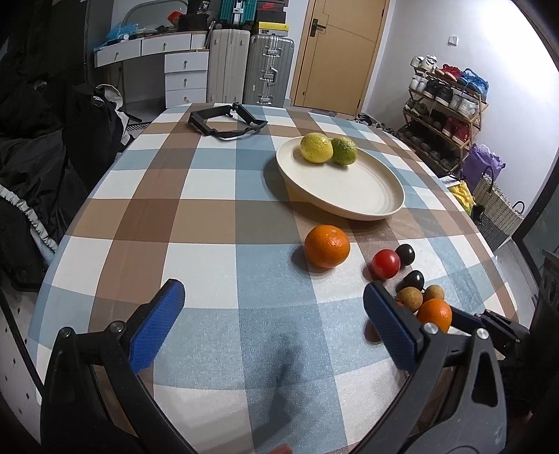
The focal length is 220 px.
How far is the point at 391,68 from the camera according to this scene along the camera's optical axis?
5.661 ft

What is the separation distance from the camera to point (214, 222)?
0.710 ft

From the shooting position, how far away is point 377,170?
335mm

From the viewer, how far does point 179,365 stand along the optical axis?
11.5cm

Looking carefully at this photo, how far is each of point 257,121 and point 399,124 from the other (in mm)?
2146

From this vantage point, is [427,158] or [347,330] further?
[427,158]

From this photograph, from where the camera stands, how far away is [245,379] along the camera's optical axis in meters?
0.118

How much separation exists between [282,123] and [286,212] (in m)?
0.294

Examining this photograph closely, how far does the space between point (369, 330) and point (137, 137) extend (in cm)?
46.1

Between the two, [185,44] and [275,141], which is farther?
[185,44]

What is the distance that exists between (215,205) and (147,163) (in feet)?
0.478

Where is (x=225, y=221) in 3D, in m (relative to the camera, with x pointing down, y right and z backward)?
(0.002, -0.050, -0.221)

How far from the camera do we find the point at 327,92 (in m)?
2.115

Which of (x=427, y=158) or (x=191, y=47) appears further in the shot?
(x=427, y=158)

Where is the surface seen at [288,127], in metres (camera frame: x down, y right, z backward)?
(-0.199, 0.033, -0.440)

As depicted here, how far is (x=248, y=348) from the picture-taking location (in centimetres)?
13.6

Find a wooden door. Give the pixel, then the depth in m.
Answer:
(342, 52), 1.756 m

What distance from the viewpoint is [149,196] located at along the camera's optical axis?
0.751 feet

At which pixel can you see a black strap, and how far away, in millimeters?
[227, 121], 425 millimeters
